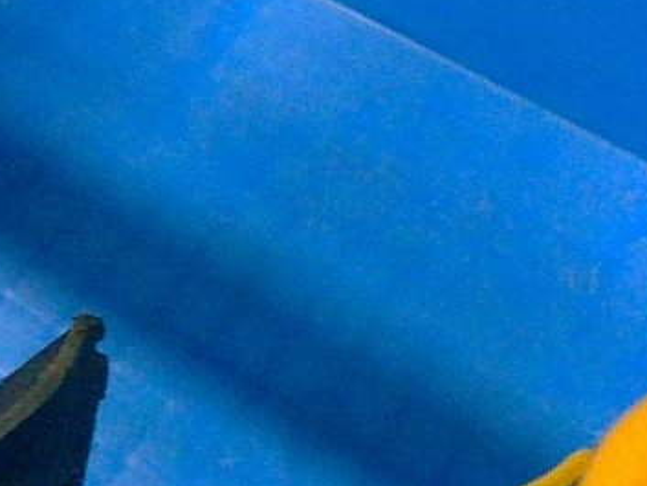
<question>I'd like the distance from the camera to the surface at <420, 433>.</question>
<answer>9.6 in</answer>
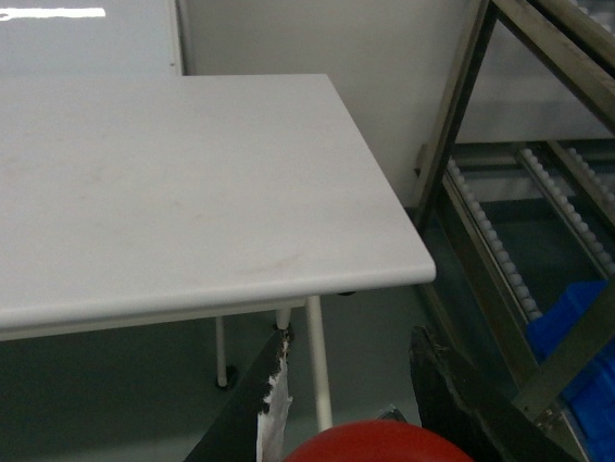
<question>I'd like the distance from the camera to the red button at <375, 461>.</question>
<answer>2.5 in</answer>
